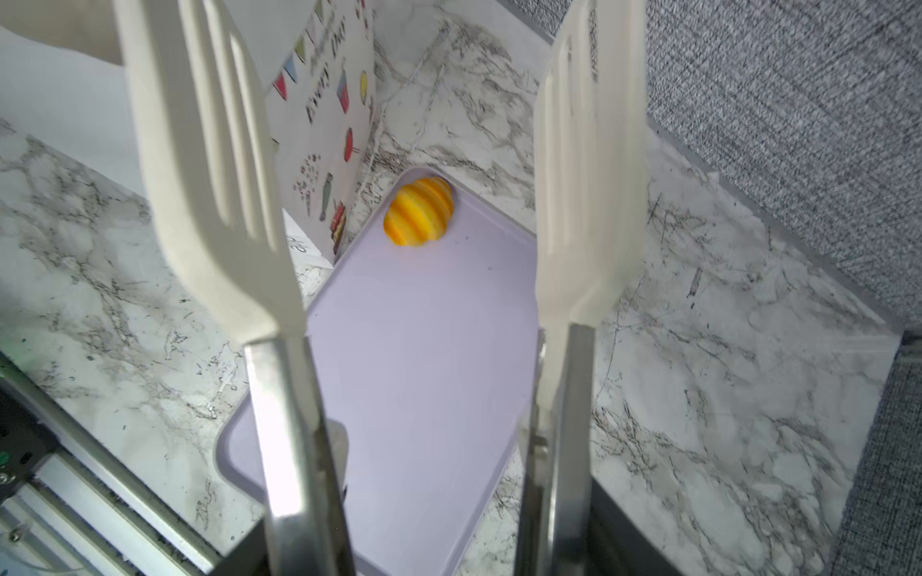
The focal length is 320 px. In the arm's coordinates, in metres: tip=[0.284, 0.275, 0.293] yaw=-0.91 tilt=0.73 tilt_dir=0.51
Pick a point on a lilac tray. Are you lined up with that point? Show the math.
Lilac tray: at (424, 359)
Where the gripper would land if lowered straight down: (410, 391)
Error right in the image ~ 0.015 m
Error up in the image ~ 0.033 m
Image right, in the arm's axes = (cos(yaw), sin(yaw)) = (cos(-0.91), sin(-0.91)) = (0.614, -0.790)
Image up, in the arm's axes = (-sin(yaw), cos(yaw)) = (0.790, 0.614)
Move = error right * image right + error up * image up = 0.015 * (0.614, -0.790) + 0.033 * (0.790, 0.614) = (0.035, 0.008) m
Target = tip + move = (0.284, 0.275) + (0.035, 0.008) = (0.319, 0.283) m
Distance to move = sqrt(0.035**2 + 0.008**2) = 0.036 m
Lined up (within 0.02 m)? 0.036 >= 0.02, so no
